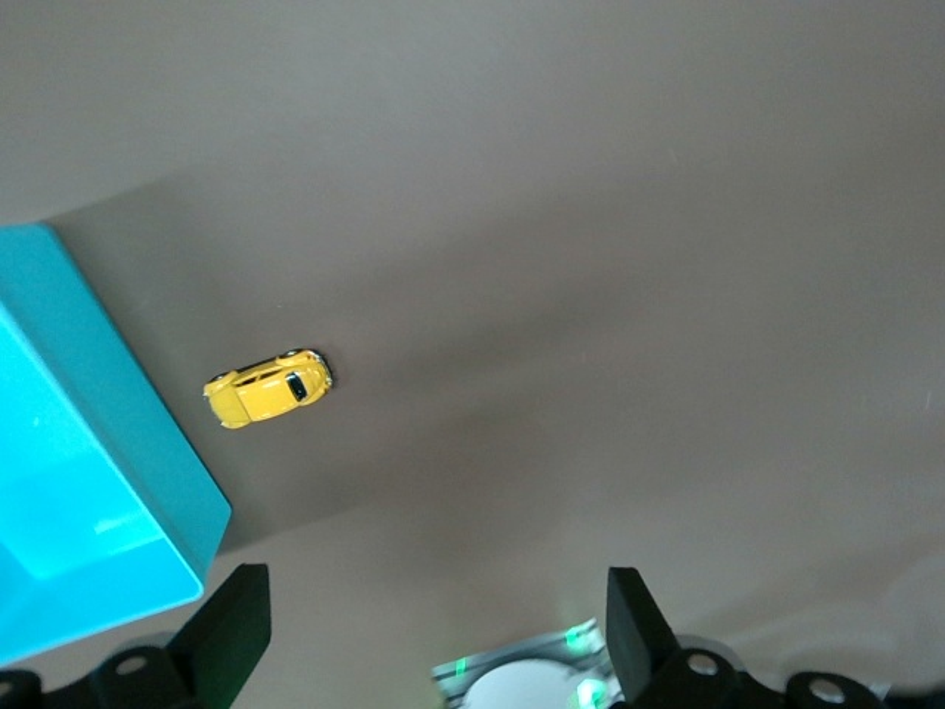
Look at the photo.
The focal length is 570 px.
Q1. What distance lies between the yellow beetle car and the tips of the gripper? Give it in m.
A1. 0.357

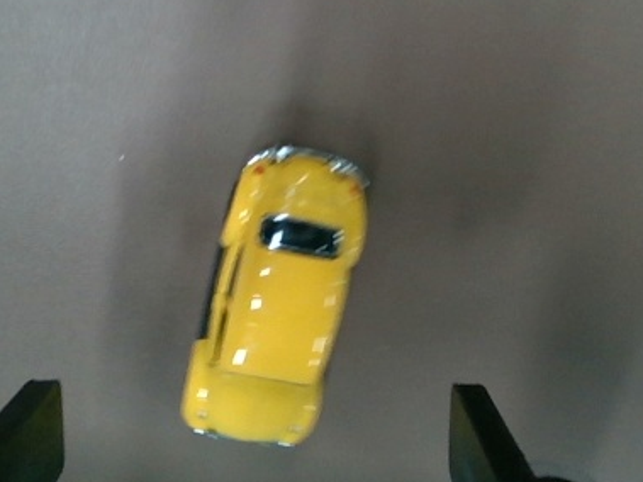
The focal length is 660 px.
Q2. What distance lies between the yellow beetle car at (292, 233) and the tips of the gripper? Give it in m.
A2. 0.047

